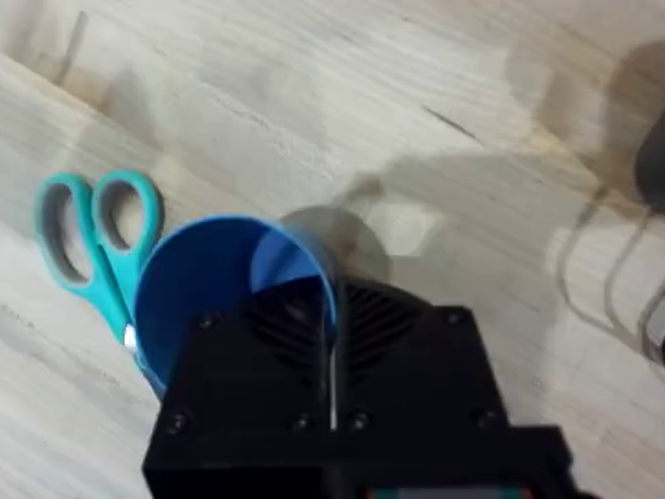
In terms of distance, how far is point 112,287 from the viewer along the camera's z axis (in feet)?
0.958

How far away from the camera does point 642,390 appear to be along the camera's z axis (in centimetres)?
26.1

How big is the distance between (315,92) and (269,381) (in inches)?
7.35

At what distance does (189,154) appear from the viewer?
0.947 feet

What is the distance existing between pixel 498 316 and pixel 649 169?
10.3cm

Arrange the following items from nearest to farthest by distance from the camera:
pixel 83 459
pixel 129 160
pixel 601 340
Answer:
pixel 601 340 < pixel 129 160 < pixel 83 459

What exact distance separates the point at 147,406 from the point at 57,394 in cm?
6.2

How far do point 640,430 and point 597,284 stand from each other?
0.078 m

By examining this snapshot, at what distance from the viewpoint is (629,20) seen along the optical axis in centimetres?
24.6

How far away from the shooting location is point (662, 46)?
9.64 inches

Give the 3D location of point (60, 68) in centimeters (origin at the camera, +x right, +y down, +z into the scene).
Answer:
(-16.2, -10.7, 29.6)

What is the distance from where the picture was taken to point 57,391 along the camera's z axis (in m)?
0.318

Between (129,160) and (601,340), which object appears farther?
(129,160)

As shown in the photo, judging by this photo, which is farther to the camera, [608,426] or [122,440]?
[122,440]

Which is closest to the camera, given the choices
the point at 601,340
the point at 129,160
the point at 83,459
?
the point at 601,340

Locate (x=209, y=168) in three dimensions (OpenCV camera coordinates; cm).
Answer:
(-7.0, -4.6, 28.7)

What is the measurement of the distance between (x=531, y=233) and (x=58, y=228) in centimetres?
27.2

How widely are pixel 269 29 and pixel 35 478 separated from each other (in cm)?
31.6

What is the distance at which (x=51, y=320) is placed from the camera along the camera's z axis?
314mm

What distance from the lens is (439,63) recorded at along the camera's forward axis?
262 millimetres

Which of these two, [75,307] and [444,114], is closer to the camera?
[444,114]

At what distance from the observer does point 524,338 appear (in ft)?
0.881

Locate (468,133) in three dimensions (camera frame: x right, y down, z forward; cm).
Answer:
(7.1, -6.0, 26.3)
